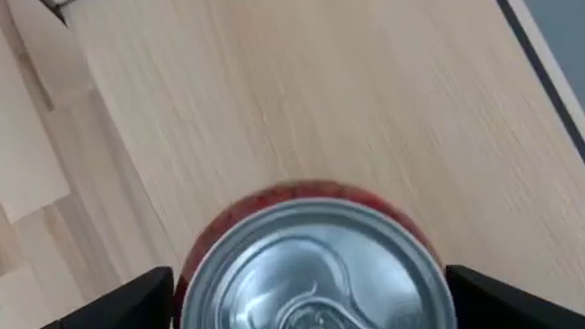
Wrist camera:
Input: Distance from the end of the fingers to the glossy red can at (307,318), please.
Output: Roughly 29 mm
